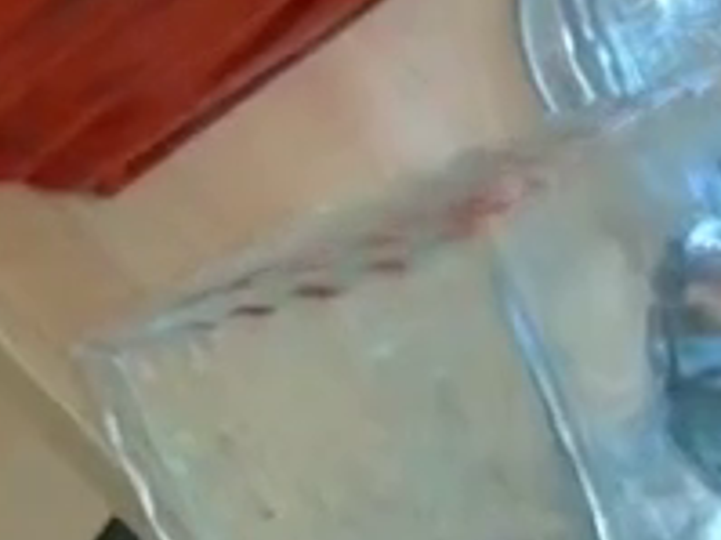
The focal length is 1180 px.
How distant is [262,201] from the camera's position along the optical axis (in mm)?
177

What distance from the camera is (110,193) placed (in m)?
0.156

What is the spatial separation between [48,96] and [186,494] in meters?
0.049

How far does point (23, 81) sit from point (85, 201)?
3.3cm

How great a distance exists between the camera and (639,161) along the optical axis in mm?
127

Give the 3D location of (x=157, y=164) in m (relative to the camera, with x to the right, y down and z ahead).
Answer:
(-0.026, -0.013, 0.151)

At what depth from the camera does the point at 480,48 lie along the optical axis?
0.222 metres

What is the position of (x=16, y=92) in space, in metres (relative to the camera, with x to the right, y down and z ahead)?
(-0.037, -0.019, 0.125)

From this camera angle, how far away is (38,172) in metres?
0.145

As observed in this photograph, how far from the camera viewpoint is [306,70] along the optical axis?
189 mm

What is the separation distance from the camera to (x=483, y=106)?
0.721 feet

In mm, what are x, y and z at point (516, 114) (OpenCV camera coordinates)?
(28, -28, 226)

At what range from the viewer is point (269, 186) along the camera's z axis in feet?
0.586

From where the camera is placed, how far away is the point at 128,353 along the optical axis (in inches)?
5.67
